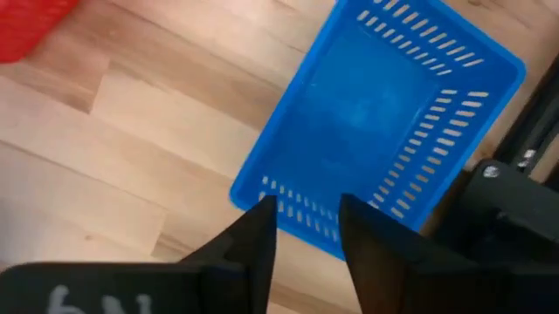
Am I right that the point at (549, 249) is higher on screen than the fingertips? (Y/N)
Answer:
N.
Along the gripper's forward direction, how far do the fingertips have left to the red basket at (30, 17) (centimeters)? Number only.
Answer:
8.4
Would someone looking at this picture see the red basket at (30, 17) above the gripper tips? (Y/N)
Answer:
Y.
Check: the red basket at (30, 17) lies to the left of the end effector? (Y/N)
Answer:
Y.
